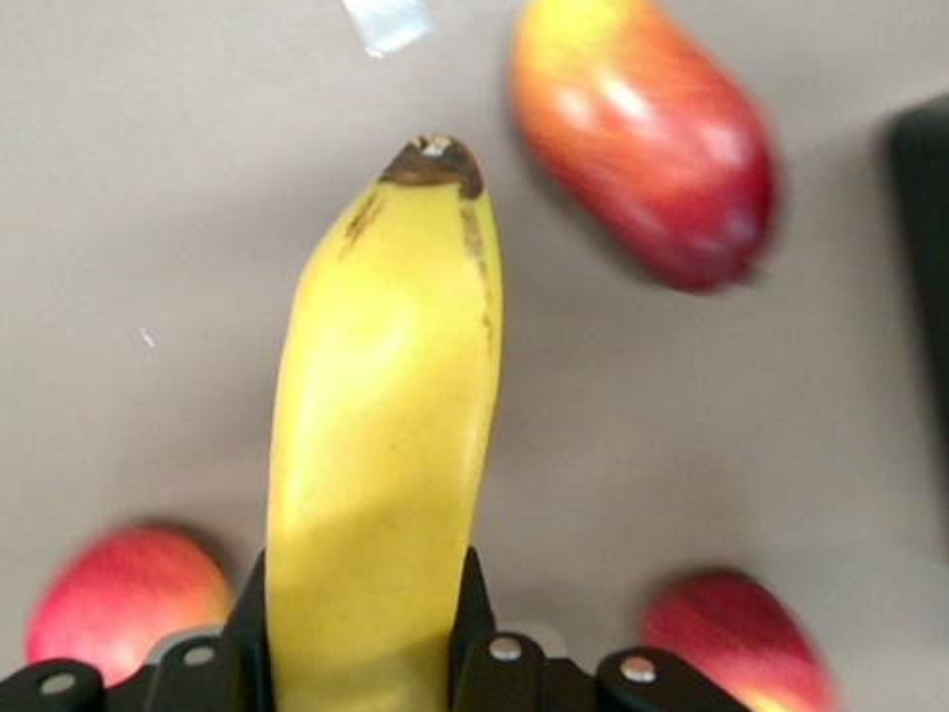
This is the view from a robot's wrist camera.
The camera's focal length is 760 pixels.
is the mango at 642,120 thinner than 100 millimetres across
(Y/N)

Y.

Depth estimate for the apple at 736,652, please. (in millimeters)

Approximately 295 millimetres.

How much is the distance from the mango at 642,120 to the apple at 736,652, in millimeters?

Approximately 209 millimetres.

